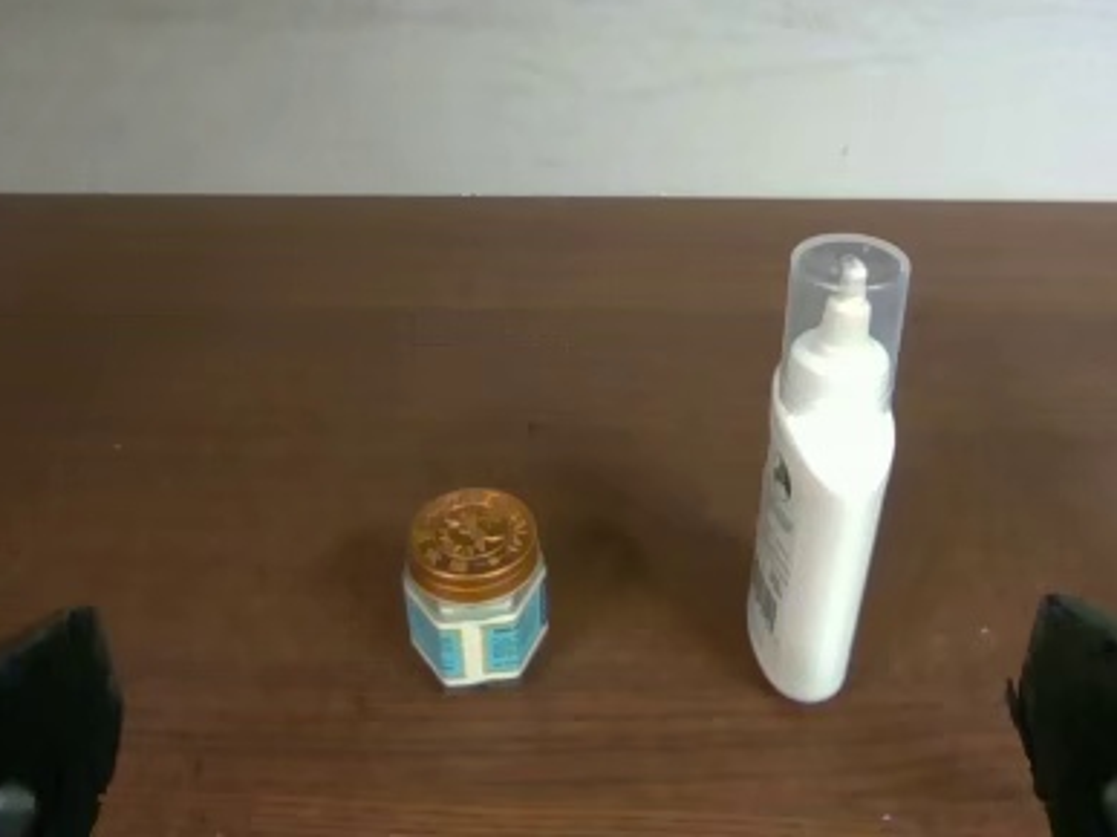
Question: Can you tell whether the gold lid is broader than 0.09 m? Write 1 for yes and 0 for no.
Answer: 0

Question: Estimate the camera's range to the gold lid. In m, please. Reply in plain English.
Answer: It's 0.273 m away.

